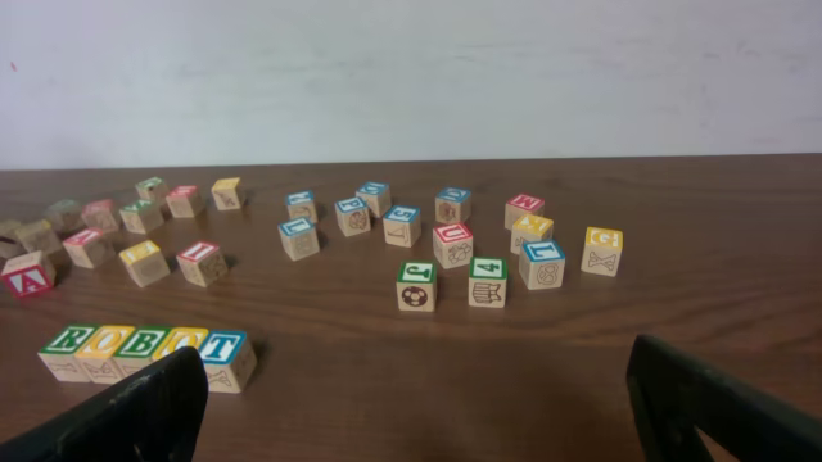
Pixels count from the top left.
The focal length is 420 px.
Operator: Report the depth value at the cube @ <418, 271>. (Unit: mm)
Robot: 348 mm.
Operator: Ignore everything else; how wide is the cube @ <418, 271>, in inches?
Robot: 1.2 in.
